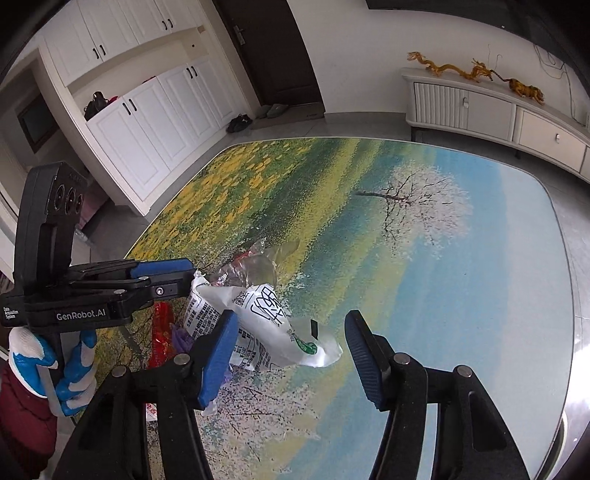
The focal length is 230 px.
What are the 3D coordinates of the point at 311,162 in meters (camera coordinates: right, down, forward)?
(0.027, -0.127, 0.285)

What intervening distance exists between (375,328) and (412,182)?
0.162 meters

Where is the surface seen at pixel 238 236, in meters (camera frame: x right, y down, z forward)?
(-0.057, -0.022, 0.240)

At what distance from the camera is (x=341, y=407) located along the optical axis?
117 millimetres

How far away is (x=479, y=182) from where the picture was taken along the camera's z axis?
177mm

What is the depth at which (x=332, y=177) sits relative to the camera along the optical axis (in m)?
0.252

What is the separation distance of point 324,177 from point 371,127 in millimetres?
1334

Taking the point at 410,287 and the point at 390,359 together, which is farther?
the point at 410,287

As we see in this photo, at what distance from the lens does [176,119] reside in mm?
1511

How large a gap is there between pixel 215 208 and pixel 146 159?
1.683 metres

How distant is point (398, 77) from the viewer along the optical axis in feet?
2.982

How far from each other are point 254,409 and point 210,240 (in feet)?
0.621

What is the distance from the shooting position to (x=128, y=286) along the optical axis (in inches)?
4.34

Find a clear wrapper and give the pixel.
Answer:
(257,266)

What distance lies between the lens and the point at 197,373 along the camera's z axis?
0.068m

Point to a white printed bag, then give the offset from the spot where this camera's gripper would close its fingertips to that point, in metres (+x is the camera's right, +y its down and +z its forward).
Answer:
(273, 321), offset (-0.011, -0.001, -0.007)

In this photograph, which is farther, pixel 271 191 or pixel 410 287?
pixel 271 191

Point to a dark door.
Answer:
(269,48)

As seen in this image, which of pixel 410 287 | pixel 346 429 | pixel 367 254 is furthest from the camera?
pixel 367 254

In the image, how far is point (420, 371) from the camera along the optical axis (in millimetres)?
64
